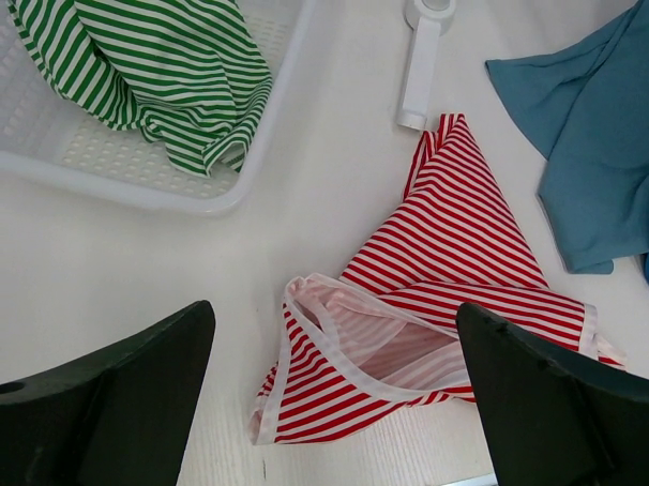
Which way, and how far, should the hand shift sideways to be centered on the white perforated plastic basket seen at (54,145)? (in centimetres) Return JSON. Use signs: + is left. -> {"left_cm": 29.0}
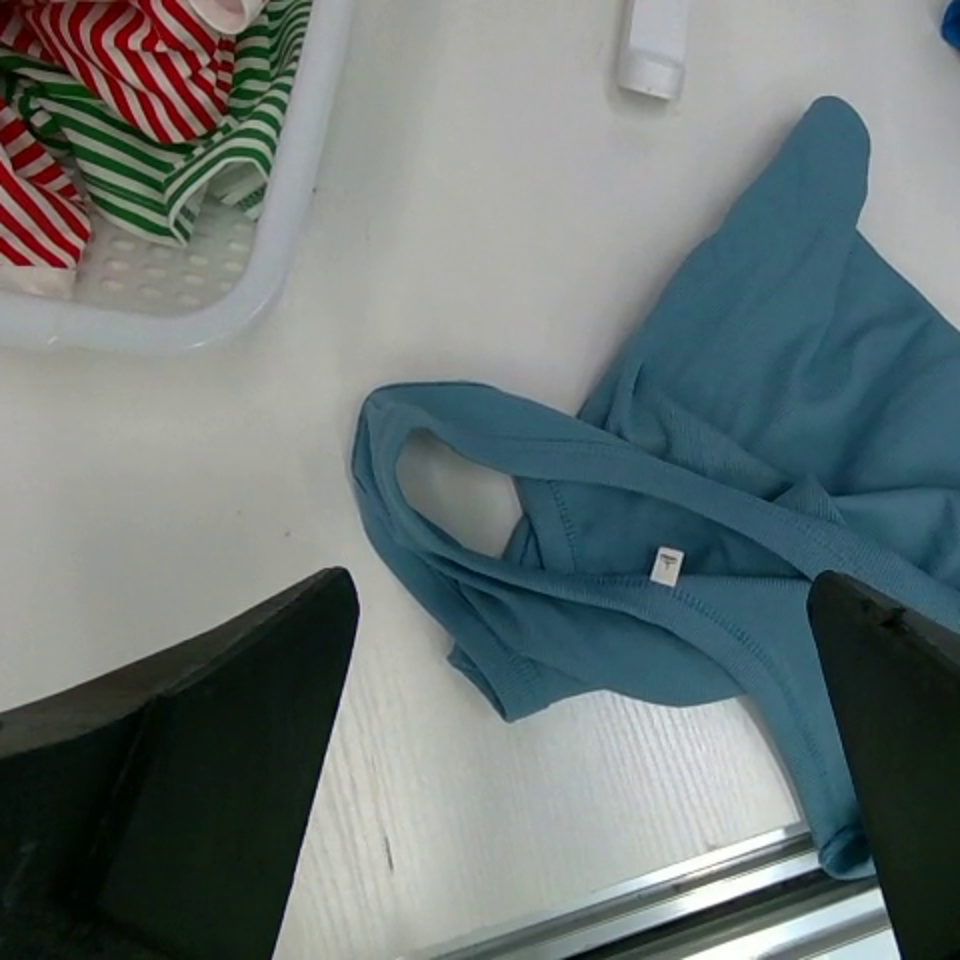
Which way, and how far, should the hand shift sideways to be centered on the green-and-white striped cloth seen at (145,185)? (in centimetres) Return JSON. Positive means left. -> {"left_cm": 19.4}
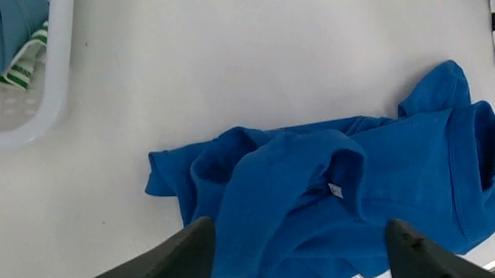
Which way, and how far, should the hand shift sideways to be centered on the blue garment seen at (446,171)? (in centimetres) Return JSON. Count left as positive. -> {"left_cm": -12.0}
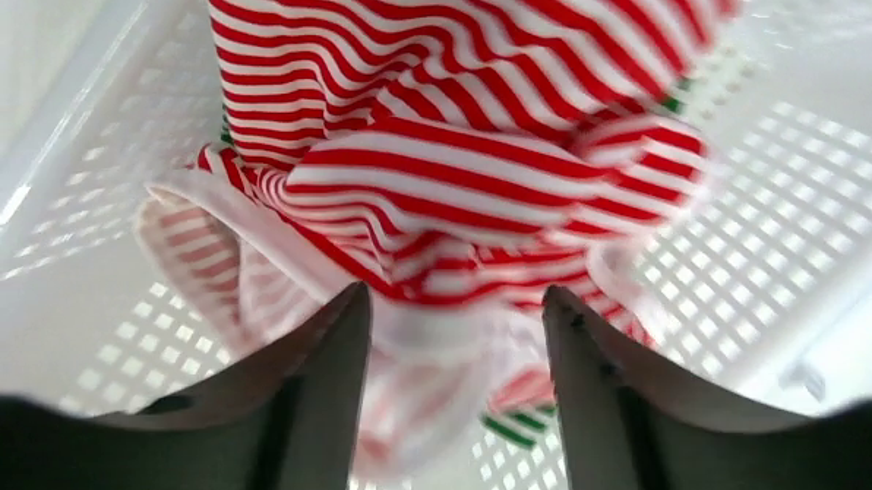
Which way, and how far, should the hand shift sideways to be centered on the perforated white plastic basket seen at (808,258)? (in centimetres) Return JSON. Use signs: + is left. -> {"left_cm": -14.2}
